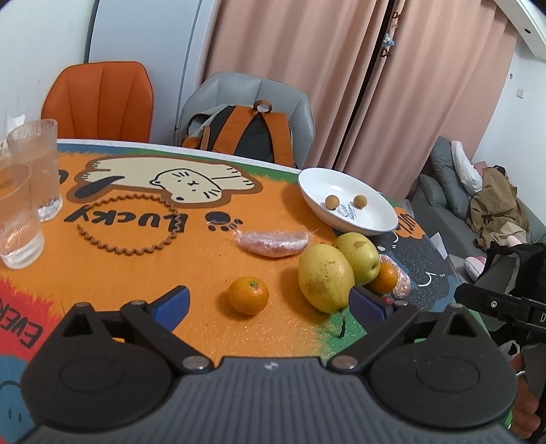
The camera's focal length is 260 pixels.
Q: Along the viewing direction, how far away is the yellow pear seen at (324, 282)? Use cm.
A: Roughly 24.6 cm.
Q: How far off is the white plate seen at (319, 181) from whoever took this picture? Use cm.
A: Its depth is about 49.4 cm.
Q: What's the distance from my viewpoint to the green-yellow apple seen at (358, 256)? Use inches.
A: 11.1 in from the camera.
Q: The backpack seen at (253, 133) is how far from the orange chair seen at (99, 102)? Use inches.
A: Close to 25.9 in.
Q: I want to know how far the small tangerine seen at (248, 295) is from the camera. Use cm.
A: I'd estimate 22.8 cm.
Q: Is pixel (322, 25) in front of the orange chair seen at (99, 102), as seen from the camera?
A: Nope
